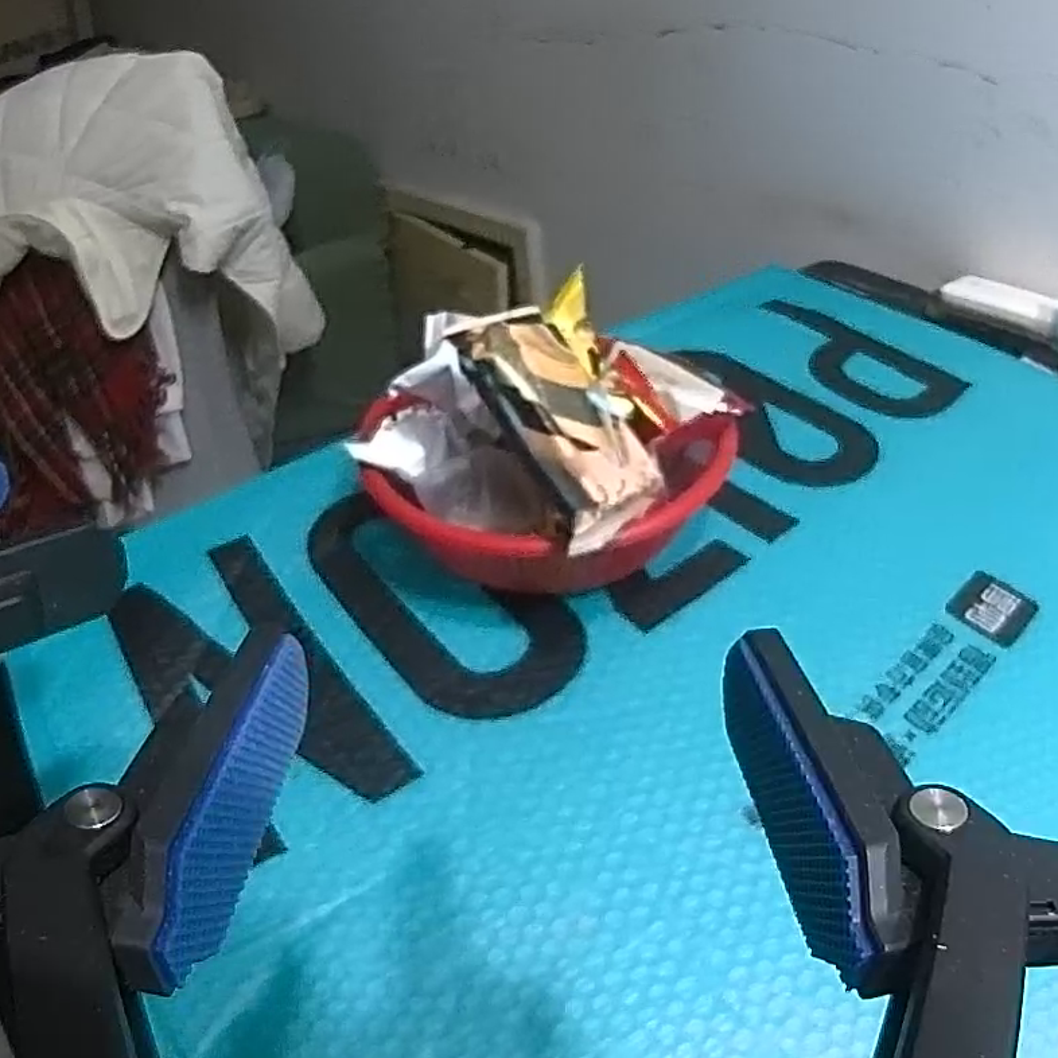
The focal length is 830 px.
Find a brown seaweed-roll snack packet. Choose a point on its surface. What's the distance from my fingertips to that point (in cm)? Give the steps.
Where the fingertips would meet: at (524, 652), depth: about 12.9 cm
Brown seaweed-roll snack packet: at (529, 376), depth: about 31.5 cm
Forward = object depth - fingertip depth = 31.5 - 12.9 = 18.6 cm
Right of the fingertips: about 0.3 cm
Down from the fingertips: about -5.5 cm
Distance = sqrt(forward^2 + right^2 + down^2) = sqrt(18.6^2 + 0.3^2 + (-5.5)^2) = 19.4 cm
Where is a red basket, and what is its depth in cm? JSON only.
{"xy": [701, 448], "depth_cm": 37.2}
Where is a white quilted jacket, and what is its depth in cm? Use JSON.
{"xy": [96, 163], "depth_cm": 71.9}
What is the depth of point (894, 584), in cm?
35.6
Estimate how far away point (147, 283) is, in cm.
74.6
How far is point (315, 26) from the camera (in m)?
1.317
